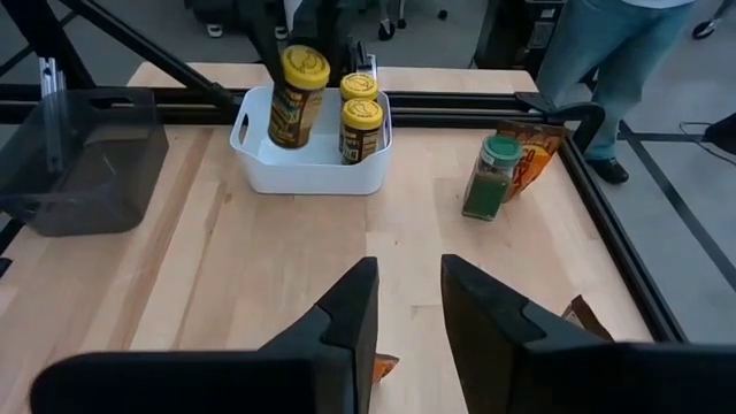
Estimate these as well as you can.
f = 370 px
1. If the yellow-lidded jar at pixel (297,98) were reflected across the gripper in the camera view, which side of the gripper would it end up on, left or right?
[A] right
[B] left
A
2. If the camera photo were rotated 180 degrees, which side of the packet at pixel (541,138) would the yellow lid at pixel (305,63) appear on: right or left?
[A] right
[B] left
A
3. Gripper's trailing side when heading for the yellow-lidded jar at pixel (297,98), camera view: right or left?
[A] right
[B] left
A
4. The gripper is over the packet at pixel (541,138) and must go to the yellow lid at pixel (305,63). Which way across the image should it move, right or left?
[A] right
[B] left
B
